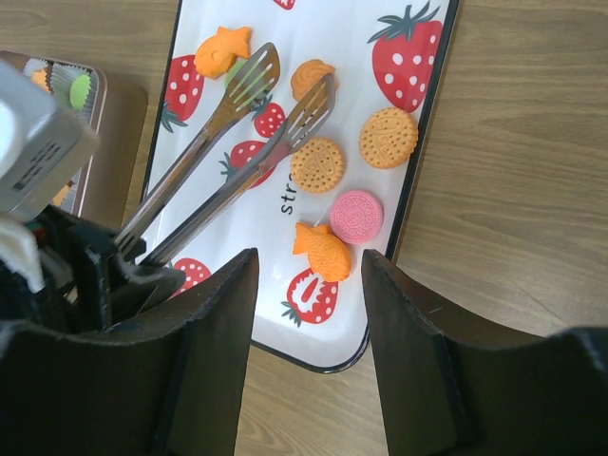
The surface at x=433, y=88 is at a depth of 10.9 in.
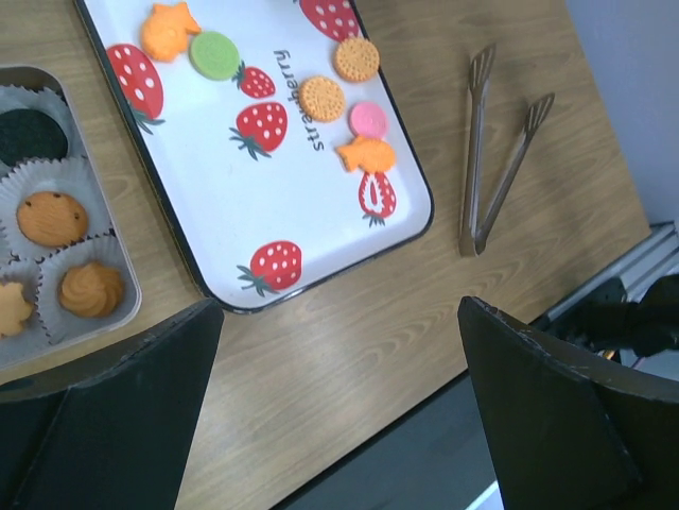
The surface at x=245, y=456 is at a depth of 13.8 in.
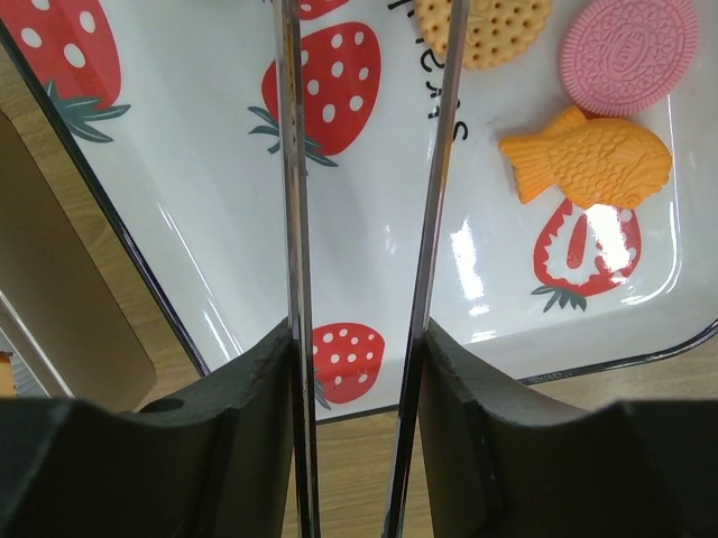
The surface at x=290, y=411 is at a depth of 4.7 in.
